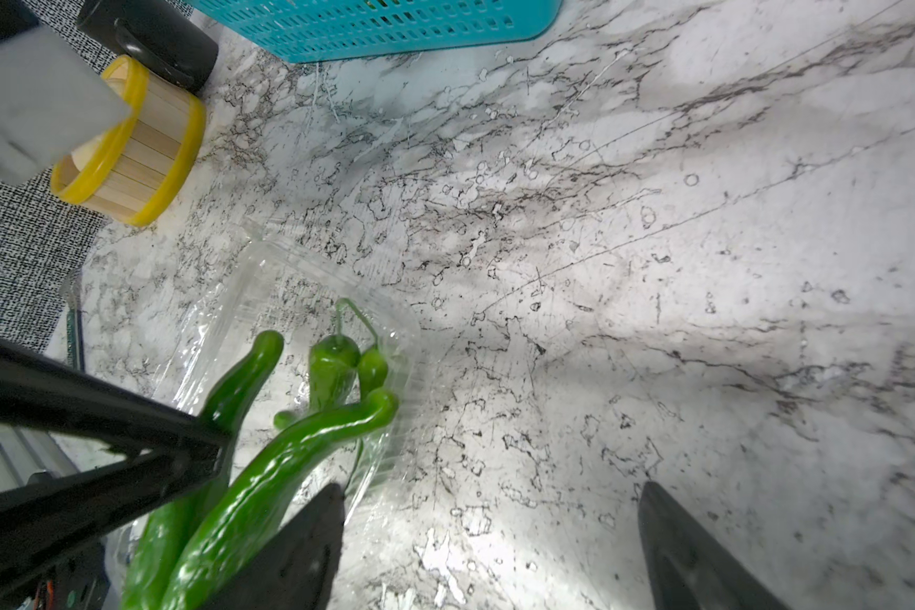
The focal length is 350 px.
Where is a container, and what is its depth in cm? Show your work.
Location: (124, 174)
Edge pixels: (99, 212), (166, 82)
Size in the image = sqrt((166 - 99)^2 + (212 - 82)^2) = 146 px
Actual size ≈ 15.1 cm
Distance = focal length * actual size / size in the image = 350 * 15.1 / 146 = 36.2 cm
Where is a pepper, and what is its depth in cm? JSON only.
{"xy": [173, 521], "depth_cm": 11.5}
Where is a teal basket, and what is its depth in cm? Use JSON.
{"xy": [302, 29], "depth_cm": 27.4}
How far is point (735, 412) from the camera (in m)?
0.126
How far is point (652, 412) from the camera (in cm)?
13.8
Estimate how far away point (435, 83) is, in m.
0.248
